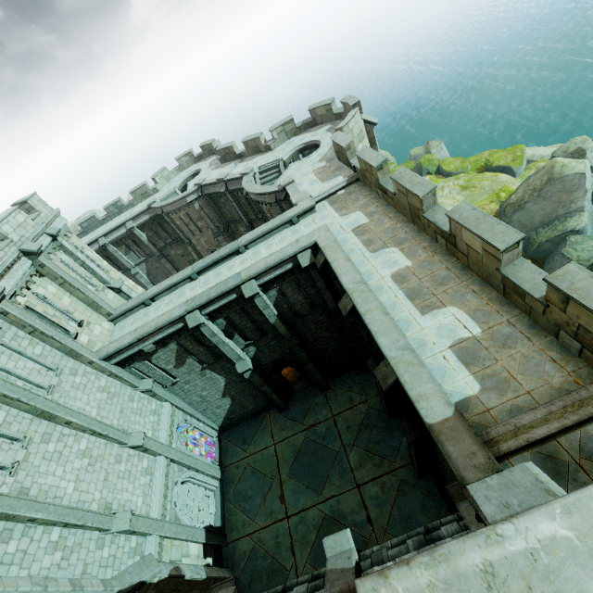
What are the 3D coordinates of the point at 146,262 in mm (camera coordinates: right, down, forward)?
(-17680, -3996, 35031)

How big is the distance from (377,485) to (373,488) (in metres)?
0.24

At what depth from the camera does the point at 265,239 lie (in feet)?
55.1

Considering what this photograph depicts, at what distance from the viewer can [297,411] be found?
19969 millimetres

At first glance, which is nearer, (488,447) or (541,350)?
(488,447)

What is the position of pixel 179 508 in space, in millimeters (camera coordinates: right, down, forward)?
(-6180, 11163, 15633)

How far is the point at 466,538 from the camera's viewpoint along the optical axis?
116cm

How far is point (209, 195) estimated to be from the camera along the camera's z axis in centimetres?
2920

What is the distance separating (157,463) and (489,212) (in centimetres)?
2788

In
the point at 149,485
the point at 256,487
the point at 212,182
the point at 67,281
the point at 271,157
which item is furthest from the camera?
the point at 212,182

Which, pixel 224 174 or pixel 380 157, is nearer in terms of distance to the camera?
pixel 380 157

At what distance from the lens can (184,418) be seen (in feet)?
61.8

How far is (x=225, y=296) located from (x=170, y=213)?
65.9 feet

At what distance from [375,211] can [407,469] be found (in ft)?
43.1

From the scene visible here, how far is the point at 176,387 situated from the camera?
59.9ft

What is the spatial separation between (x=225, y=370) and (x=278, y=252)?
8487 mm

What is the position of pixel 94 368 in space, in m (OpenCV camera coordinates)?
(-10.24, 3.63, 15.00)

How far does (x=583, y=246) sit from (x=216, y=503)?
27723mm

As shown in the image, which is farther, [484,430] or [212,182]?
[212,182]

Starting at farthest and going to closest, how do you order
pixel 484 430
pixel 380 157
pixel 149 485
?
pixel 149 485, pixel 380 157, pixel 484 430

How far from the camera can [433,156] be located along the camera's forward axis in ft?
99.3

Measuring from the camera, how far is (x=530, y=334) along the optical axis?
770 centimetres

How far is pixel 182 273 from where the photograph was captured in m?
17.2
